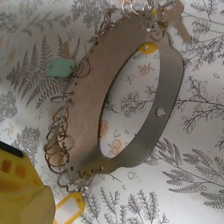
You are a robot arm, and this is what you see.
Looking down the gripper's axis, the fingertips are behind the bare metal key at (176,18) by 17 centimetres.
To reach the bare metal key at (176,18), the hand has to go right.
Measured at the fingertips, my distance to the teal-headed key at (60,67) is 24 centimetres.
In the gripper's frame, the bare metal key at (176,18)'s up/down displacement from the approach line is 5 centimetres up.
